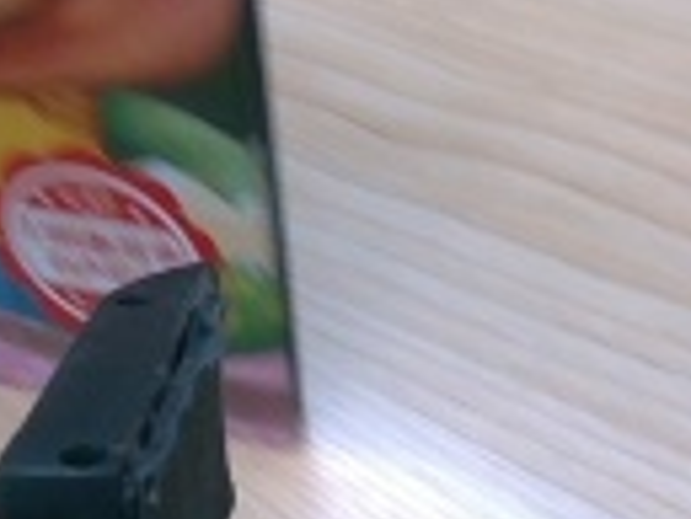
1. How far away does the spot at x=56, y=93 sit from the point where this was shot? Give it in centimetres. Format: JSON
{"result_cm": 15.8}
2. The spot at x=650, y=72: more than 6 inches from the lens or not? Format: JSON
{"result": true}
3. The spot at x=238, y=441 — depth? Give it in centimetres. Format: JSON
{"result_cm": 18.2}
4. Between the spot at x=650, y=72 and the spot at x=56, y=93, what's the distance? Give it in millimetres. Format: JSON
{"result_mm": 139}
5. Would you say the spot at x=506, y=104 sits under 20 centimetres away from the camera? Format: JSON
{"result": false}
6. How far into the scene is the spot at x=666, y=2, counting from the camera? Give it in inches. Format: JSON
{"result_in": 10.6}
